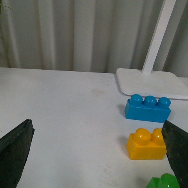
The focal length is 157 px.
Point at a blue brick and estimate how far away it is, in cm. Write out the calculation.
Position in the image: (148, 109)
Endpoints: (126, 105), (170, 110)
Size in the image = sqrt((170 - 126)^2 + (110 - 105)^2) = 44 px
True size ≈ 10.2 cm
Depth = focal length * true size / size in the image = 157 * 10.2 / 44 = 36.4 cm
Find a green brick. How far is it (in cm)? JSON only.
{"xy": [163, 182], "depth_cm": 20.7}
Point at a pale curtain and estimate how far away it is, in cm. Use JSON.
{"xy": [74, 35], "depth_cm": 60.3}
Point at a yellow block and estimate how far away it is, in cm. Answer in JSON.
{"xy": [147, 145], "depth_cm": 27.3}
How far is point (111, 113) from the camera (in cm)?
40.5
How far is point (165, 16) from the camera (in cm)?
46.0
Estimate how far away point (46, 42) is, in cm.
60.8
